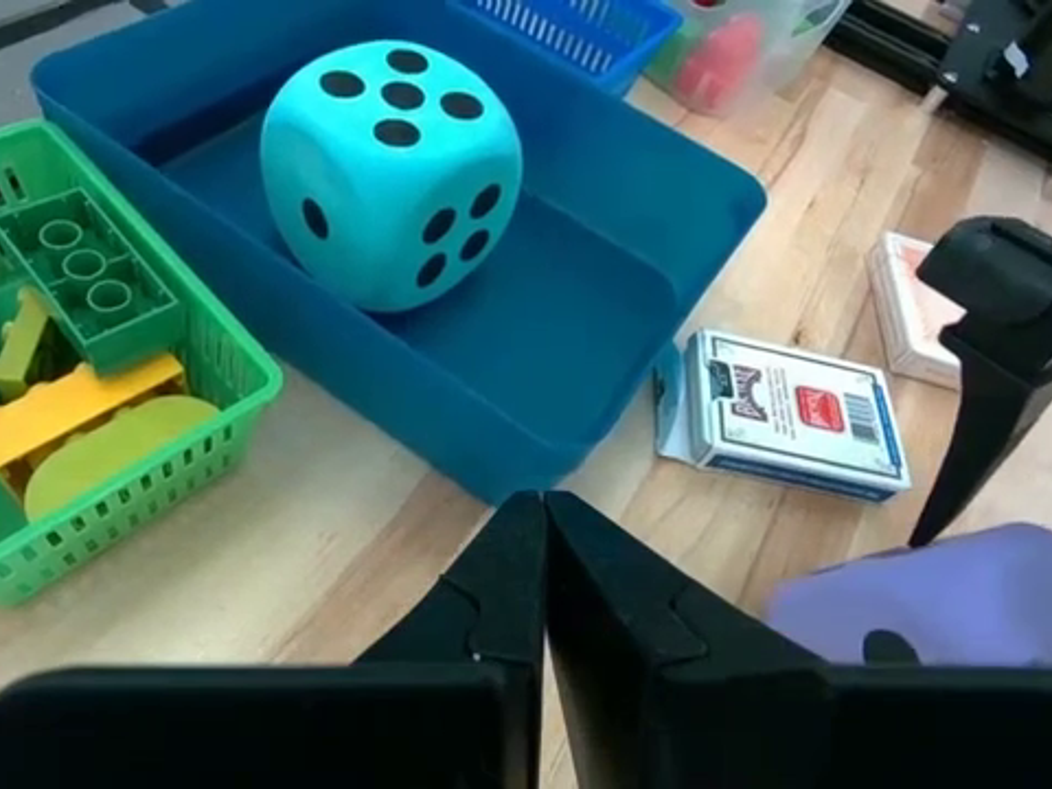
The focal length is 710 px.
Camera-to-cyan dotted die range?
9.9 inches
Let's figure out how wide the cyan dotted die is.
4.1 inches
